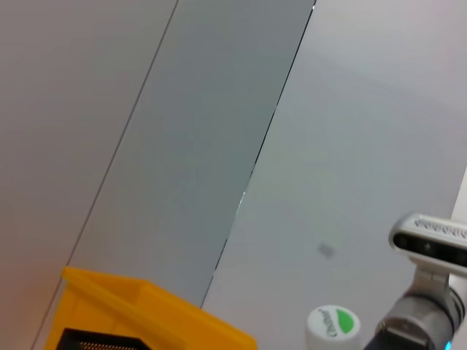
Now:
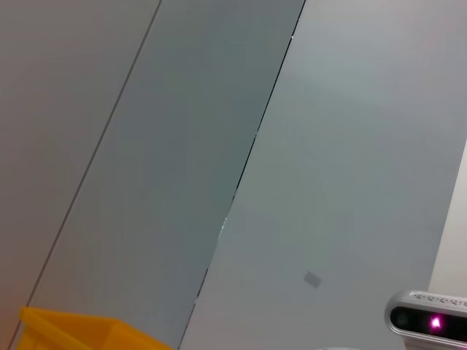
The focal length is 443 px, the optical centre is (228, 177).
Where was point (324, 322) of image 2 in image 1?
[337, 289]
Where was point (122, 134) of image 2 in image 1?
[149, 111]
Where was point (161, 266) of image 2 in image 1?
[184, 234]
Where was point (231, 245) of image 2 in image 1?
[249, 216]
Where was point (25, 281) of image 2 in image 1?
[65, 245]
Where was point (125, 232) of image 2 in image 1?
[151, 203]
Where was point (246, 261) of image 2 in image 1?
[264, 231]
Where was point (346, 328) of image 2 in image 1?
[358, 295]
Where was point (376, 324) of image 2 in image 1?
[387, 291]
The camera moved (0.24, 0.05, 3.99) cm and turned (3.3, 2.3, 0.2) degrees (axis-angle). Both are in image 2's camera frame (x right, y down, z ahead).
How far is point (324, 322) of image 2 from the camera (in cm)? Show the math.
Same point in image 1: (337, 289)
Lens distortion: small
Without the rotation = (337, 289) rotated by (-3.3, -2.3, -0.2) degrees = (320, 315)
Shift in y = 315 - 322 = -7 px, too small to triangulate
Depth by eye ≈ 82.5 cm
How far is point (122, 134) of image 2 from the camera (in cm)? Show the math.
Same point in image 1: (149, 111)
Lens distortion: small
Without the rotation = (149, 111) rotated by (-3.3, -2.3, -0.2) degrees = (131, 137)
Shift in x = 131 - 122 = 9 px, too small to triangulate
Depth by eye ≈ 58.0 cm
